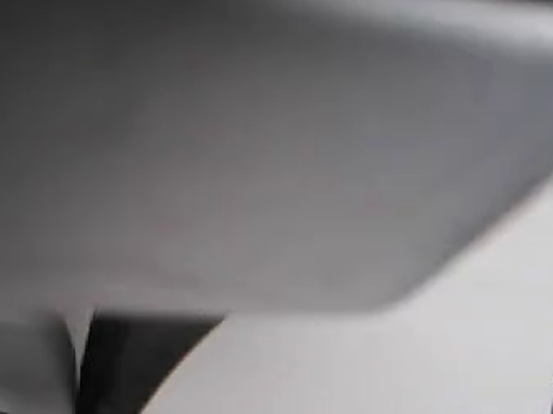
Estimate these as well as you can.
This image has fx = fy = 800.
The depth of the point at (228, 411) is 18.1 cm.
Given the point at (290, 341) and the point at (30, 393), the farther one from the lens is the point at (290, 341).
The point at (462, 301) appears at a camera distance of 20.6 cm.
